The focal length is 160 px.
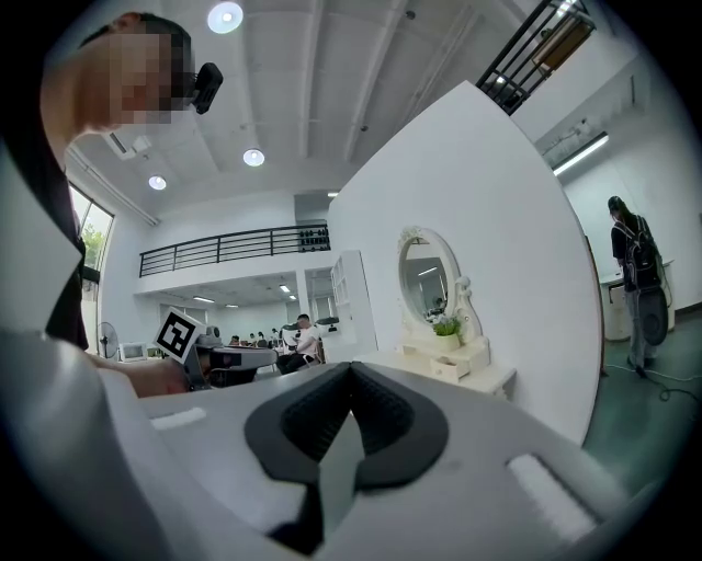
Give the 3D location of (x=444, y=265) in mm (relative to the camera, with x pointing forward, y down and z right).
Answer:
(800, -74, 491)

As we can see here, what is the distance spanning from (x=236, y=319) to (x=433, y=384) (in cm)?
741.5

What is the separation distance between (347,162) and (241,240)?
4575mm

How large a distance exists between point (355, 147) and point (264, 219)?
3917 mm

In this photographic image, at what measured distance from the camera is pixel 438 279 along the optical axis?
939mm

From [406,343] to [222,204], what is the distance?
6.54 m

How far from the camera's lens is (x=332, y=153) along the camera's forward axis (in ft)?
16.59

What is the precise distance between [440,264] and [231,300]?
276.68 inches

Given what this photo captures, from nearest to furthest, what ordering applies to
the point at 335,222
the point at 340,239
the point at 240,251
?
the point at 340,239, the point at 335,222, the point at 240,251

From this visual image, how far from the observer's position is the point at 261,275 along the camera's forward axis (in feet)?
13.20

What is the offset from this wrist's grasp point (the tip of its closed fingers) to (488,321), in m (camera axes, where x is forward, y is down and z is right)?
(0.515, 0.139, 0.639)

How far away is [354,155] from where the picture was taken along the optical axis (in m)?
5.12

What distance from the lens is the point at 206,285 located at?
3905 millimetres

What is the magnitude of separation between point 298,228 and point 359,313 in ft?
11.85

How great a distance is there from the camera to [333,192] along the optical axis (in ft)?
17.16

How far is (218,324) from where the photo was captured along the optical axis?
18.185 ft

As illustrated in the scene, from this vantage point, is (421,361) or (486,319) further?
(421,361)

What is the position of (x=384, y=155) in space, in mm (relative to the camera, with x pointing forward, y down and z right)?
(1286, -1140, 304)

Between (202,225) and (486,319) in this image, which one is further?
(202,225)

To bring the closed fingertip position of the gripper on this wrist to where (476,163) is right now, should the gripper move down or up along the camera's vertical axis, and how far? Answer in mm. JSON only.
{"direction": "up", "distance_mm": 582}

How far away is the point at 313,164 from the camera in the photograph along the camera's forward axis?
16.947 feet

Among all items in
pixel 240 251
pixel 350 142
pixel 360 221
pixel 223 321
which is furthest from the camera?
pixel 223 321

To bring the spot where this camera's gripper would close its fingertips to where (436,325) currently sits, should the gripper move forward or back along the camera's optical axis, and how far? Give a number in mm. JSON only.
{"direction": "forward", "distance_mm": 676}

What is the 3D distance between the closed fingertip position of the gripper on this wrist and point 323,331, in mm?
3323

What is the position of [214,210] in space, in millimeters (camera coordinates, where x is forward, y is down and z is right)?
(4372, -2309, -4566)

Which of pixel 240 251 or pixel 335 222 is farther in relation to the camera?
pixel 240 251

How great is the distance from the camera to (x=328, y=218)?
4.39m
